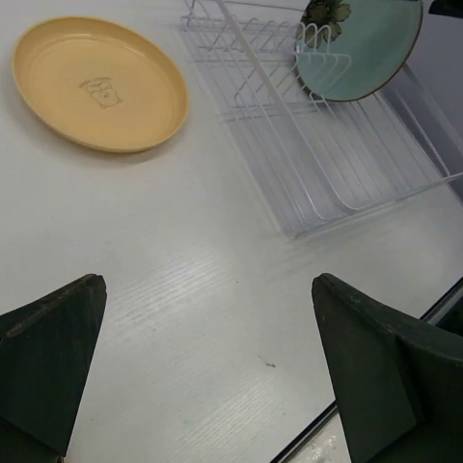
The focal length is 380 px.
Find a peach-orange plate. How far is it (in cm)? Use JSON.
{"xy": [100, 84], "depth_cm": 45.2}
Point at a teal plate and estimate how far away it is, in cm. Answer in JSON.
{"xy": [366, 48], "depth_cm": 57.0}
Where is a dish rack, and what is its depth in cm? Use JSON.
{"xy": [346, 183], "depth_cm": 57.8}
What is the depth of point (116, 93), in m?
0.457
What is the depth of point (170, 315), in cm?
37.4
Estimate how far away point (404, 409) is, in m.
0.076
